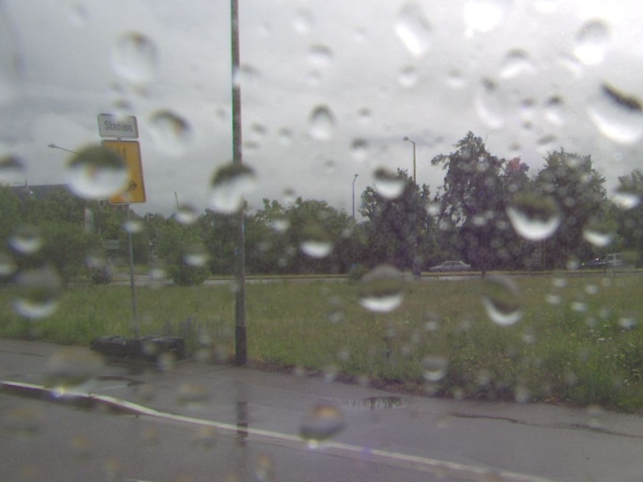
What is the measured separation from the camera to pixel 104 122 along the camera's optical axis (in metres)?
10.5

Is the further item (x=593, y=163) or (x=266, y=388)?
(x=593, y=163)

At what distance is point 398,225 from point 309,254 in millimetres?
11341

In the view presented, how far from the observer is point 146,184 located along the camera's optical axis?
10.9 m

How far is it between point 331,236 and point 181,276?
1421 inches

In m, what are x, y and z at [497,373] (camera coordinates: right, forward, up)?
(2.01, 7.49, -1.46)

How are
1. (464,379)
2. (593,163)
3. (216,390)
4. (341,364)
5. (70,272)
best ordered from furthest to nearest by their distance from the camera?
(593,163) > (70,272) > (341,364) > (216,390) > (464,379)

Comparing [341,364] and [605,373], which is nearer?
[605,373]

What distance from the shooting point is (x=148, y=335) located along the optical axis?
12.7m

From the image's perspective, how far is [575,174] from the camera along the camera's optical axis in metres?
71.7

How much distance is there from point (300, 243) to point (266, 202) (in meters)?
7.42

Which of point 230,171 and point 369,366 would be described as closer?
point 369,366

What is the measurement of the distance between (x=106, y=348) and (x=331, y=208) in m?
66.3

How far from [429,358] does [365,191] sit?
65.5 meters

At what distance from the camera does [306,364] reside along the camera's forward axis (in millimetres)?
9198

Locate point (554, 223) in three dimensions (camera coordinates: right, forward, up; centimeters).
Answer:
(2564, 7212, 196)

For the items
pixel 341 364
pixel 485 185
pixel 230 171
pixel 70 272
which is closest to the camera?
pixel 341 364

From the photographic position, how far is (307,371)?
29.8 feet

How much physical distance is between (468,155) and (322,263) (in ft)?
109

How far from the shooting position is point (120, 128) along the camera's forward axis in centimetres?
1064

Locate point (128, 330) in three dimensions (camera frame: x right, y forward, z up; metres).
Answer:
(-3.31, 12.66, -1.53)

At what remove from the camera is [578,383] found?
6843 mm

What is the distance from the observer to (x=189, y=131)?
425 inches
